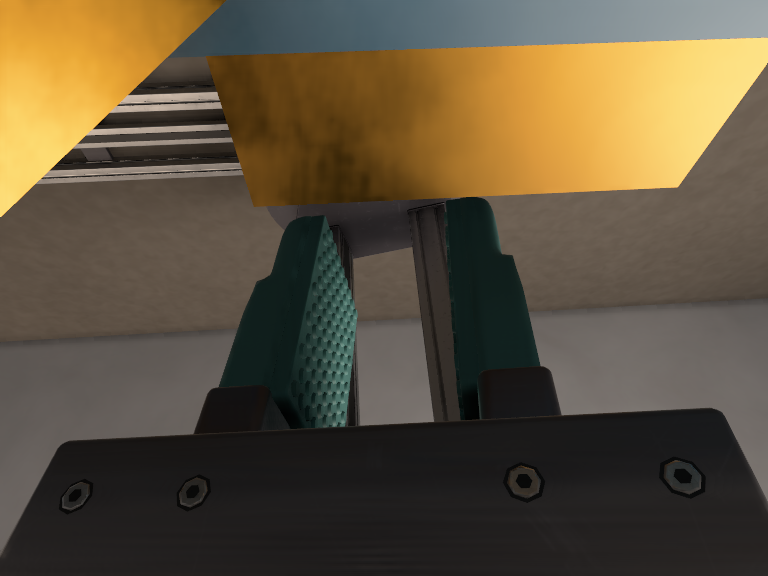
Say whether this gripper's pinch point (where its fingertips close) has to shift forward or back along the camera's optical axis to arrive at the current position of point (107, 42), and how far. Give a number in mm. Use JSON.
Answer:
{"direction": "back", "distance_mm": 82}

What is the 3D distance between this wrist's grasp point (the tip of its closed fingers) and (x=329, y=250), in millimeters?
21

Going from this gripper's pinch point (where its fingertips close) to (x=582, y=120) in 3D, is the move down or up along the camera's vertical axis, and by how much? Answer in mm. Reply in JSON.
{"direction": "up", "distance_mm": 19}

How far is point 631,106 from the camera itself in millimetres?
73

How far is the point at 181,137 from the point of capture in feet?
3.76

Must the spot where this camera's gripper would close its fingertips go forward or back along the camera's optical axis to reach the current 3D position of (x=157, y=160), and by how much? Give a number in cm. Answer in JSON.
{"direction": "forward", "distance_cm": 108.4}

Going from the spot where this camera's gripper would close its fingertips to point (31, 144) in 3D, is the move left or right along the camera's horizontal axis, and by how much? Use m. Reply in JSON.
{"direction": "left", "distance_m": 0.046}

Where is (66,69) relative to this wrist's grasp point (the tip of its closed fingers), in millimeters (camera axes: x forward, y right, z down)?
(-80, -37, -16)

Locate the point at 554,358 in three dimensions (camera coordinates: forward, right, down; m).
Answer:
(1.934, 0.674, 0.279)

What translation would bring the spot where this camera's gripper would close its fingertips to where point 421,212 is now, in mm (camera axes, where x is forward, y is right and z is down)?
(931, 78, -157)

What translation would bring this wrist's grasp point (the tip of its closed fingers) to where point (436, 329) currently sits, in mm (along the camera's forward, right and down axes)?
(778, 94, 84)

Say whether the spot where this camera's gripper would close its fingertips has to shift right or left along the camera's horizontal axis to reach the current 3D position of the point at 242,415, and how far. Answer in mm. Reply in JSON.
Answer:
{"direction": "left", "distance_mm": 26}

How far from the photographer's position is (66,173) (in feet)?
3.93

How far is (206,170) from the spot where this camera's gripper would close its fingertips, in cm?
121.9

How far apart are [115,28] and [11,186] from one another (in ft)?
0.10

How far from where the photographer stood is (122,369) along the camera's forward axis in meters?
1.90

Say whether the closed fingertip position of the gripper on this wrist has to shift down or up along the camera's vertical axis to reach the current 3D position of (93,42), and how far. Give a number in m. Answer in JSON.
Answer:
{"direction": "up", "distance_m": 0.018}

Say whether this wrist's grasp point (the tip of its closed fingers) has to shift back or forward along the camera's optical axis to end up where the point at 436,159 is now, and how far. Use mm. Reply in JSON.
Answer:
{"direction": "back", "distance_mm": 52}
